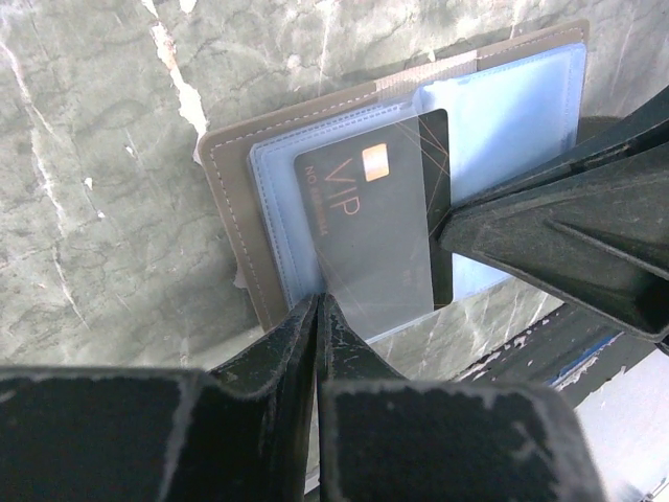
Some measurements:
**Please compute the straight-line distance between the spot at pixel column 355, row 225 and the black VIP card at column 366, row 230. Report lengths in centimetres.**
~0.5 cm

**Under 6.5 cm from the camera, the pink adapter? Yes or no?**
The camera can't see the pink adapter from here.

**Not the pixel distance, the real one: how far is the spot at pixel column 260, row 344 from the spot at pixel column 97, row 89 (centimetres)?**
Looks like 7.5 cm.

